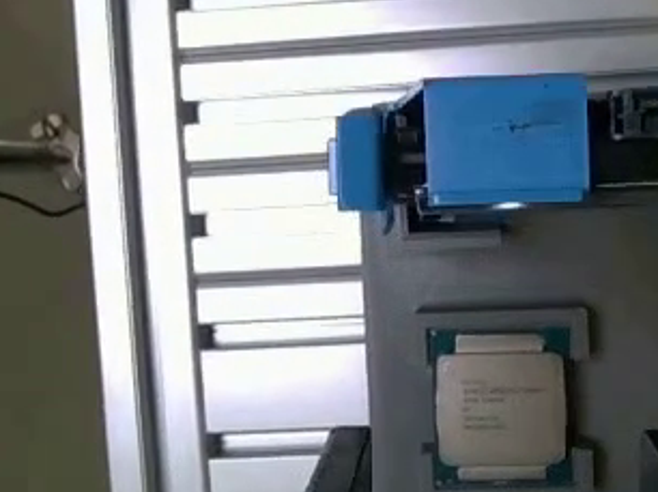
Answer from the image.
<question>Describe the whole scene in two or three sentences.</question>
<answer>A computer processor with a metal lid and green edges sits in a grey holder on a dark grey plate. Above it is a blue mechanical part with a black mark on it. To the left are bright, slotted metal rails, with a darker floor beyond them.</answer>
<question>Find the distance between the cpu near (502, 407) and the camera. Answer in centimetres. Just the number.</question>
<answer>27.2</answer>
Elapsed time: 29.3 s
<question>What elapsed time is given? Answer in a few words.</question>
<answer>29.3 s</answer>
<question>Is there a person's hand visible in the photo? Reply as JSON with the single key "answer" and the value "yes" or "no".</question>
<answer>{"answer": "no"}</answer>
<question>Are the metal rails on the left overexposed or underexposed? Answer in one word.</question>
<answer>Overexposed</answer>
